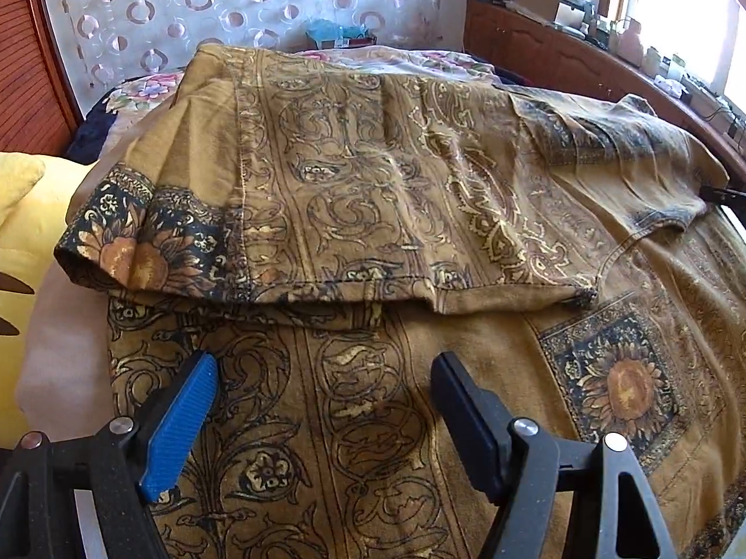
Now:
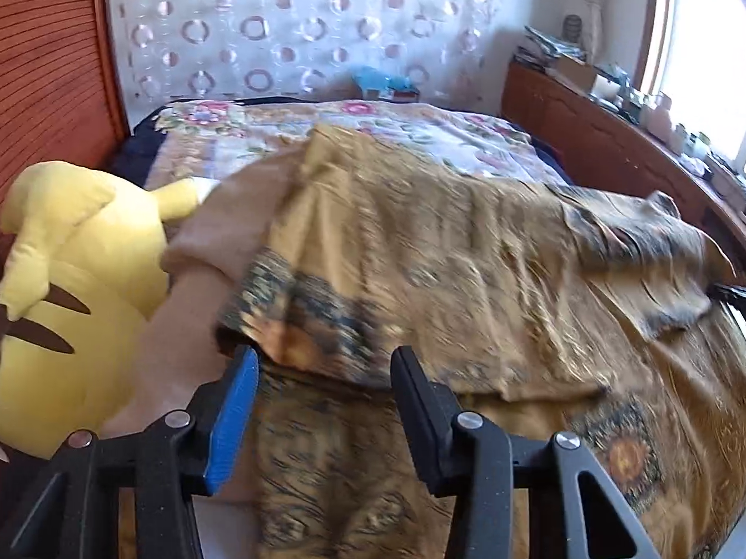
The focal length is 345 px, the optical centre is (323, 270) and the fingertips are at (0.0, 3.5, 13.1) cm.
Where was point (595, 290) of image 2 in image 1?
[563, 184]
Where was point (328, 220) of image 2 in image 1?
[200, 129]
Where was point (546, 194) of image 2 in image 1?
[490, 88]
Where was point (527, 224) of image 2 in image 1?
[461, 111]
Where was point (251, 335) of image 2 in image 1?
[86, 254]
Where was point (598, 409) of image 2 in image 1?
[582, 322]
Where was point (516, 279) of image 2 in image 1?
[450, 168]
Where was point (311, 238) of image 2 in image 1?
[175, 148]
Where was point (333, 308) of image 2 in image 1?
[190, 216]
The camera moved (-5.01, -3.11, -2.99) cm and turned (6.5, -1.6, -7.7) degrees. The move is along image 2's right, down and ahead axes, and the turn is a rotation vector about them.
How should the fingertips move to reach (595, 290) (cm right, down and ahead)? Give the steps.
Match in image 1: (563, 184)
Lens distortion: too large to triangulate
Estimated depth ≈ 21.1 cm
Right of the camera ≈ 21.8 cm
Down from the camera ≈ 1.6 cm
From the fingertips = (right, down, depth) − fingertips = (21.8, 1.6, 21.1) − (0.0, 3.5, 13.1) = (21.8, -1.9, 8.0) cm
Between the fingers? no
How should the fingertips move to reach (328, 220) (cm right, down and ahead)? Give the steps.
Match in image 1: (200, 129)
Lens distortion: too large to triangulate
Estimated depth ≈ 18.9 cm
Right of the camera = (x − centre x) × depth / focal length = (328 − 323) × 18.9 / 345 = 0.3 cm
Down from the camera = (y − centre y) × depth / focal length = (220 − 270) × 18.9 / 345 = -2.7 cm
From the fingertips = (right, down, depth) − fingertips = (0.3, -2.7, 18.9) − (0.0, 3.5, 13.1) = (0.3, -6.2, 5.8) cm
Between the fingers? no
